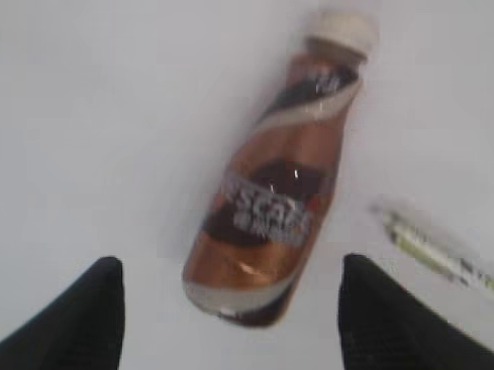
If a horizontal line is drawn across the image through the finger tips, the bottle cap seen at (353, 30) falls above it.
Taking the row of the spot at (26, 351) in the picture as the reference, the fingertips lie above it.
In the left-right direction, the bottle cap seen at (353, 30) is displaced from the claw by 6 cm right.
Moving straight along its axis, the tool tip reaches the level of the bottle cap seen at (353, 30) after 14 cm.
